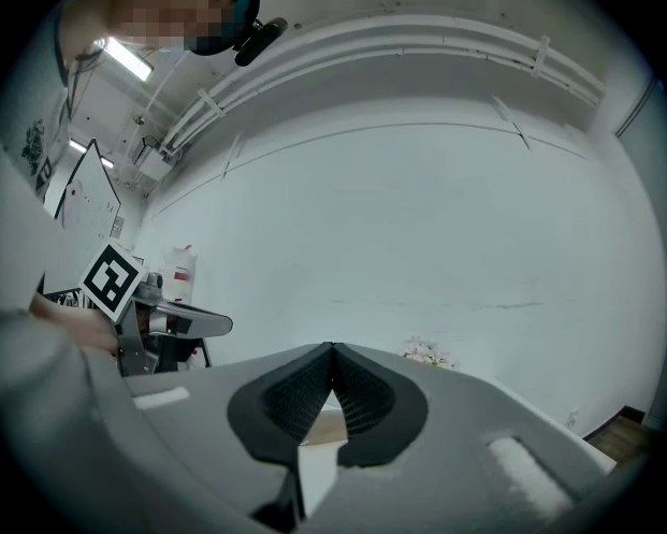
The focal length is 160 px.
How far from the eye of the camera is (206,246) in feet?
3.63

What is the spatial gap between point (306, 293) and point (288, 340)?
0.25 m

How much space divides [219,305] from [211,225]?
695 mm

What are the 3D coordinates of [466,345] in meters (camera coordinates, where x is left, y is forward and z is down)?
(-0.517, 0.490, 0.305)

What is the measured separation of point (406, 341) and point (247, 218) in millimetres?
1139

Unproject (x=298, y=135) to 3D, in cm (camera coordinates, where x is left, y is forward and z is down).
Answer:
(26.8, 101.7, -99.3)

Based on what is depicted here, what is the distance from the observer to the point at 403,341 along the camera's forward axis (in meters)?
0.58

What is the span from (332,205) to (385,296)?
508mm

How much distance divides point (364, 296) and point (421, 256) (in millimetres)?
289

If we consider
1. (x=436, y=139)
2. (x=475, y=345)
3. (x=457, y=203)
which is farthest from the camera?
(x=436, y=139)

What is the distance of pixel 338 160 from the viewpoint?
2.776ft

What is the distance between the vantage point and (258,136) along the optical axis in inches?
49.66

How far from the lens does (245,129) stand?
140.7 cm

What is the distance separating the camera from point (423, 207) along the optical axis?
0.65 metres

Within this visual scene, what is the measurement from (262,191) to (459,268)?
47.14 inches

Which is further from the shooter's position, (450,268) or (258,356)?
(258,356)

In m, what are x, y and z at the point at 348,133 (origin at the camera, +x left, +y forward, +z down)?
(-0.097, 0.870, -0.858)

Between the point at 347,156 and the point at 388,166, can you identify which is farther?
the point at 347,156

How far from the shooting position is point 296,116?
114.5 cm

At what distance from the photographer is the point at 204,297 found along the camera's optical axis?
1.01 meters

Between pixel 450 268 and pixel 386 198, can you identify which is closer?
pixel 450 268

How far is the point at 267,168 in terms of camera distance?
103.6 cm

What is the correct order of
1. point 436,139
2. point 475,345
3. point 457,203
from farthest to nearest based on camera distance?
point 436,139 > point 457,203 > point 475,345
